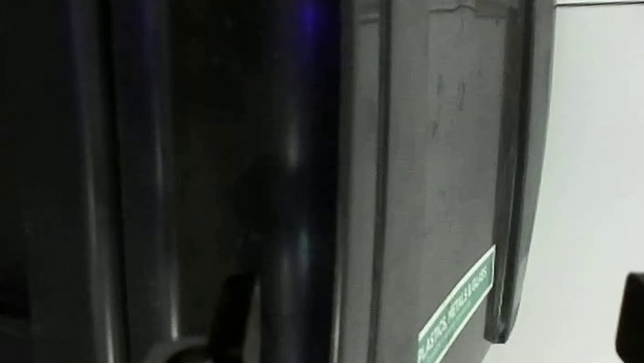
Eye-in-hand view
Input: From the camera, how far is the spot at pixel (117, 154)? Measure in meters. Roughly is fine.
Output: 0.18 m.
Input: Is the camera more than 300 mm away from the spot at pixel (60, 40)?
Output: No.
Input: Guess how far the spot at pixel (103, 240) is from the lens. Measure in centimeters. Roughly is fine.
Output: 18 cm.
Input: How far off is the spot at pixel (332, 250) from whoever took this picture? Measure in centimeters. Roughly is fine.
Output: 19 cm.
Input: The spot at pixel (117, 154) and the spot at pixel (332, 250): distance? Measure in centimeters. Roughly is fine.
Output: 6 cm.
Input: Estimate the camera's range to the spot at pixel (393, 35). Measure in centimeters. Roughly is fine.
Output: 19 cm.
